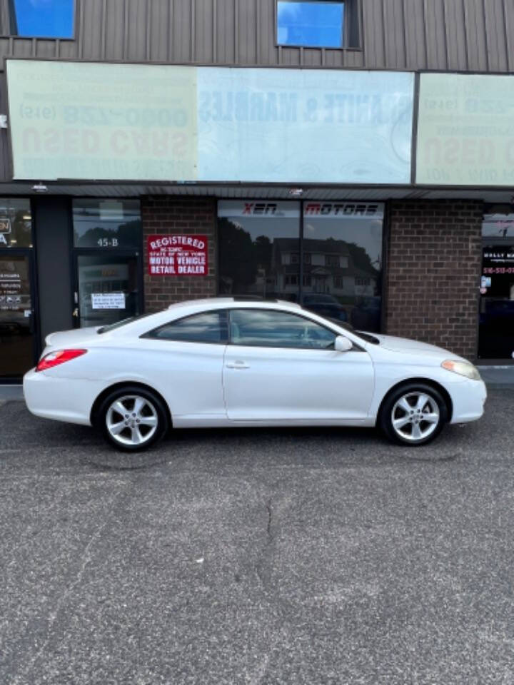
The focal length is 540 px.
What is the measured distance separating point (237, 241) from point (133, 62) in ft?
9.72

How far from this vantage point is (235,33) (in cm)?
769

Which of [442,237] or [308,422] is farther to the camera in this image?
[442,237]

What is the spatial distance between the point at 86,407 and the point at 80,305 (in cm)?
397

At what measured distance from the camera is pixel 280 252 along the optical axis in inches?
348

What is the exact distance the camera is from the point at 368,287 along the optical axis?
9.04 meters

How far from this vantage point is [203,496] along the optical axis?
13.9 ft

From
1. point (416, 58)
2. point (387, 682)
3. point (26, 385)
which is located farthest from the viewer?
point (416, 58)

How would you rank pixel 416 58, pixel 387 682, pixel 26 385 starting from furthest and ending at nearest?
pixel 416 58 > pixel 26 385 > pixel 387 682

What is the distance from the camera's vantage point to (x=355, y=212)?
8805mm

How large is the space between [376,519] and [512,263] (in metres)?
6.82

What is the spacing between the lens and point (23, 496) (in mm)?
4219

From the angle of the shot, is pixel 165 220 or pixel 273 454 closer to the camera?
pixel 273 454

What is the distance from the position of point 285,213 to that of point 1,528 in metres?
6.44

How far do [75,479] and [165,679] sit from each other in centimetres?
253

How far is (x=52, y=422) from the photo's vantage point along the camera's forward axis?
20.7 ft

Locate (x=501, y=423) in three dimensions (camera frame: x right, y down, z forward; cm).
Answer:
(282, 93, 622)

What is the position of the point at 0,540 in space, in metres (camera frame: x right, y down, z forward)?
(-1.68, 1.29, 3.53)

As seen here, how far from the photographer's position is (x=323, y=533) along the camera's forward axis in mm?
3635

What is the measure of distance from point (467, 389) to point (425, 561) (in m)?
2.45

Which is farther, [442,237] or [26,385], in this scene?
[442,237]

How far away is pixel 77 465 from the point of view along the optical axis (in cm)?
489

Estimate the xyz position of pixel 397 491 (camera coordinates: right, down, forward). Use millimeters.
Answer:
(1120, 1188, 4289)
